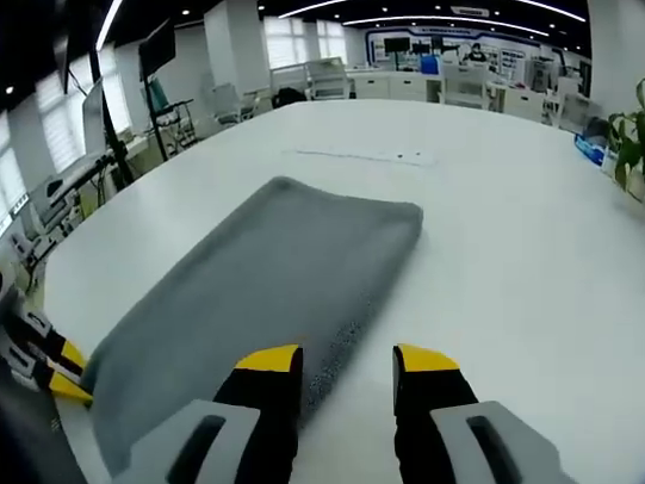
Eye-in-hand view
How far is the point at (283,97) from me, looking through this camera? Report lengths in feet.
7.6 feet
Which lies at a shorter distance from the camera: the point at (131,308) or the point at (445,33)?
the point at (131,308)
From where this photo was taken, how far away is the point at (310,80)? Report lengths in feet.
8.2 feet
Give the 3D distance separating the point at (310,80) and the point at (368,100). Report lengths in feet.
7.0 feet
What depth does the camera see the point at (368,100) at? Report lengths in feet.
2.8 feet
